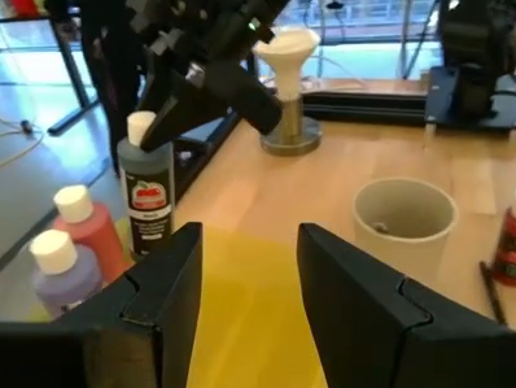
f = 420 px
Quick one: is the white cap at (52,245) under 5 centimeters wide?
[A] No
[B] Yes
B
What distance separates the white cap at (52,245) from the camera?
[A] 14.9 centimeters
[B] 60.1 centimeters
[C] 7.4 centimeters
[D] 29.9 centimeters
D
